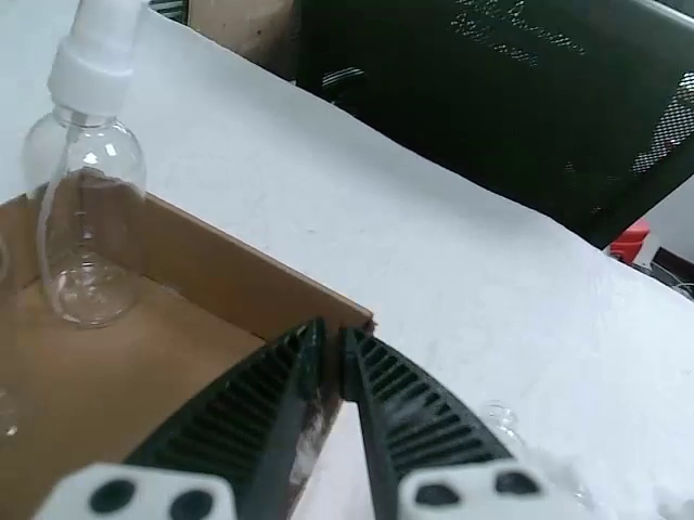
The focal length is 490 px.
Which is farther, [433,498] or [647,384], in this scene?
[647,384]

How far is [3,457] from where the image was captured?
7.03 inches

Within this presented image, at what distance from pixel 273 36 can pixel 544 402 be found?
993 millimetres

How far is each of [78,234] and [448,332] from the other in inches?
7.67

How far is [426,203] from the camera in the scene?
14.89 inches

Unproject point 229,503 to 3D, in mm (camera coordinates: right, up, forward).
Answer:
(-18, -35, 70)

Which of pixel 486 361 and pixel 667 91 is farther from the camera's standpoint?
pixel 667 91

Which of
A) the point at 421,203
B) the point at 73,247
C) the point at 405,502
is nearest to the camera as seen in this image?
the point at 405,502

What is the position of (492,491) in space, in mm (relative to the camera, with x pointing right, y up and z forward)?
(20, -34, 73)

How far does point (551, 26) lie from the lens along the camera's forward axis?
1.328 ft

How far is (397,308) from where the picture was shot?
0.29m

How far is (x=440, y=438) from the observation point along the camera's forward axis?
87 millimetres

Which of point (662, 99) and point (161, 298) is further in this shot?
point (662, 99)

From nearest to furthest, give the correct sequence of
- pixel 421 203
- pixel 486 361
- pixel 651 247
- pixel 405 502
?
pixel 405 502 → pixel 486 361 → pixel 421 203 → pixel 651 247

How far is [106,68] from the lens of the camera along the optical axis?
0.519ft

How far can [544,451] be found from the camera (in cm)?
24.7

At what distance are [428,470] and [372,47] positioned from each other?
0.51 metres

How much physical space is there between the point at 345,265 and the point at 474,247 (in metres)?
0.11

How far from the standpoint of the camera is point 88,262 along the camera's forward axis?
0.20 meters

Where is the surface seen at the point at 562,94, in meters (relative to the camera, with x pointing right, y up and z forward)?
(0.180, 0.146, 0.431)

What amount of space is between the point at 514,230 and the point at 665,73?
16.4cm

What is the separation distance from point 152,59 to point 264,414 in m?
0.39

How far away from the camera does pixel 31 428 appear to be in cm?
18.8
